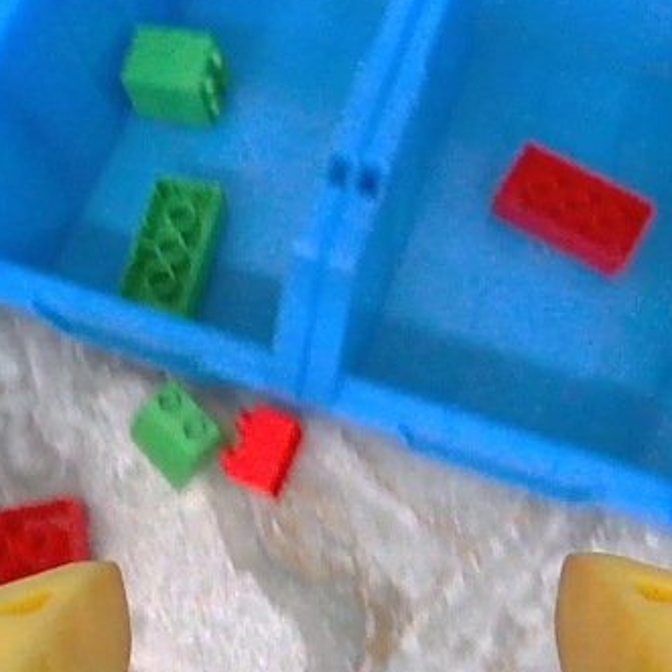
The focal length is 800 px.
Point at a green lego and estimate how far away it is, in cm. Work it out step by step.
Location: (173, 74)
Edge pixels: (168, 121), (181, 29)
Size in the image = √((181 − 168)² + (121 − 29)²) = 93 px
Physical size ≈ 4.4 cm
Depth = focal length × physical size / size in the image = 800 × 4.4 / 93 = 37.8 cm
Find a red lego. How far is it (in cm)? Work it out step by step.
Location: (573, 210)
Edge pixels: (507, 175), (637, 242)
Size in the image = √((637 − 507)² + (242 − 175)²) = 146 px
Physical size ≈ 6.4 cm
Depth = focal length × physical size / size in the image = 800 × 6.4 / 146 = 35.1 cm
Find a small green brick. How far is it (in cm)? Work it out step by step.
Location: (173, 429)
Edge pixels: (146, 402), (201, 462)
Size in the image = √((201 − 146)² + (462 − 402)²) = 81 px
Physical size ≈ 3.4 cm
Depth = focal length × physical size / size in the image = 800 × 3.4 / 81 = 33.6 cm
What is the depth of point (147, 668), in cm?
31.7
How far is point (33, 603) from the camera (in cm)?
8.0
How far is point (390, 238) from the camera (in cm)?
31.7
